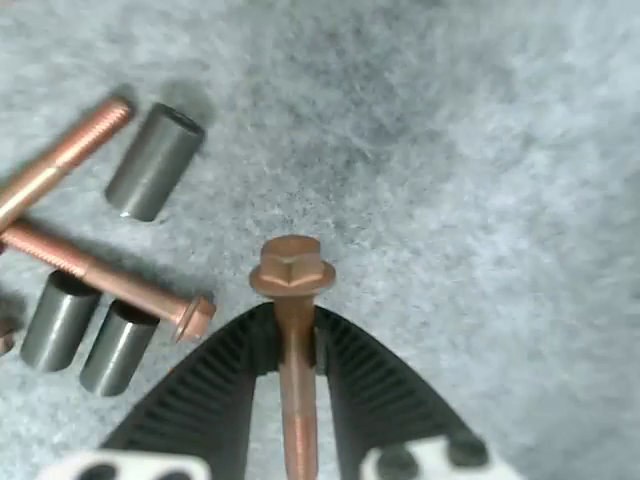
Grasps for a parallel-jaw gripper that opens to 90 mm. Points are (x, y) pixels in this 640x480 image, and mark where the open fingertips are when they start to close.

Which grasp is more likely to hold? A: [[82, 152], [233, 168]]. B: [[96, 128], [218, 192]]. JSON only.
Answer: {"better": "B", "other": "blocked"}

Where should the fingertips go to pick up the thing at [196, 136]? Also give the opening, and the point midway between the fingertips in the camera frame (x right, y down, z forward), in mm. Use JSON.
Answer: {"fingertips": [[102, 124], [213, 194]], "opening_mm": 40, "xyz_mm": [-52, -26, 148]}

